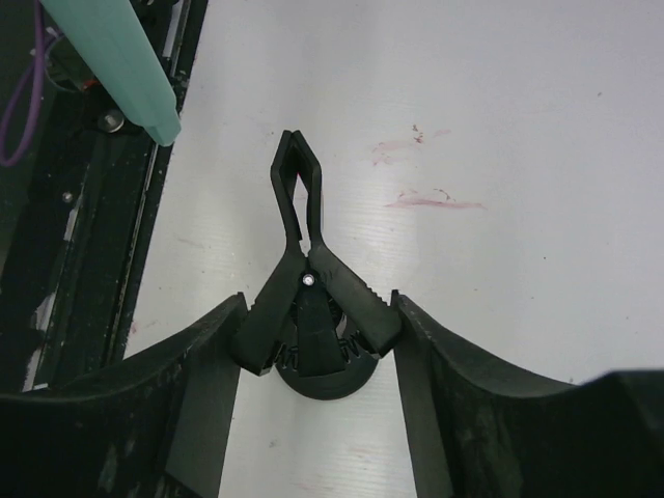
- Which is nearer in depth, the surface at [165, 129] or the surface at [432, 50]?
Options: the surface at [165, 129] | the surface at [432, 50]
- the surface at [165, 129]
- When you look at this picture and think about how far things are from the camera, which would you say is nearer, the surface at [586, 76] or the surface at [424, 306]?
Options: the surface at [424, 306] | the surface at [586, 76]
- the surface at [424, 306]
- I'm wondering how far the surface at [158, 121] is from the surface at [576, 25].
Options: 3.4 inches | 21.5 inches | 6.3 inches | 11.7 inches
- 21.5 inches
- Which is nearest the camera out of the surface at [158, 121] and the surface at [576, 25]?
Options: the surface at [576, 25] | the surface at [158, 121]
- the surface at [158, 121]
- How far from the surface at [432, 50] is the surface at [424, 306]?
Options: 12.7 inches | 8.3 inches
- 12.7 inches
